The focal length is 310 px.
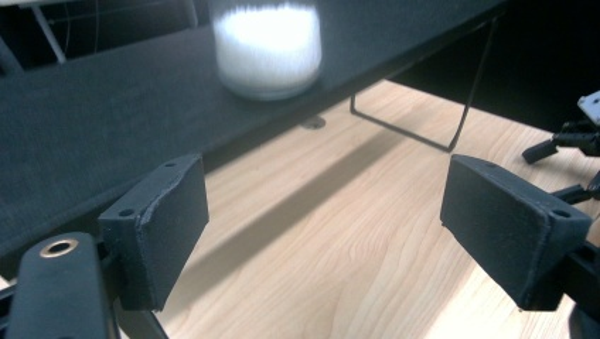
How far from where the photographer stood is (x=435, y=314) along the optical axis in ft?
0.993

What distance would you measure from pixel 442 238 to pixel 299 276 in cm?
17.7

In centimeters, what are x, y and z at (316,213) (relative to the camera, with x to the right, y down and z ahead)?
(2.0, 5.6, 39.2)

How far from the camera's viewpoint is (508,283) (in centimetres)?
7.8

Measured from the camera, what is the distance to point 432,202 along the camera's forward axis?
0.406 meters

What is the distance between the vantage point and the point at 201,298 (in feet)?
1.027

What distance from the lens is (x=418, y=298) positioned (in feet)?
1.027

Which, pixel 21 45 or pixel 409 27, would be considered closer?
pixel 409 27

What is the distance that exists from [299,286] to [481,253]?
0.856 feet

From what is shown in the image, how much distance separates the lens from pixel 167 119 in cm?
17.5

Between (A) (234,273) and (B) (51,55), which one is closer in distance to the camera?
(A) (234,273)

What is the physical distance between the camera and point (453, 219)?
9.9cm

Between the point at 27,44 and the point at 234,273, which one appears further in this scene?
the point at 27,44

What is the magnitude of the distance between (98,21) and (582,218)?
2.071 m

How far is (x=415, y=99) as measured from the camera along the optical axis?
2.042 feet

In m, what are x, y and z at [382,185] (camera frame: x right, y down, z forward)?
(0.115, 0.022, 0.428)

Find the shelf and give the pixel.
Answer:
[91,141]

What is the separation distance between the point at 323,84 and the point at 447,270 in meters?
0.260
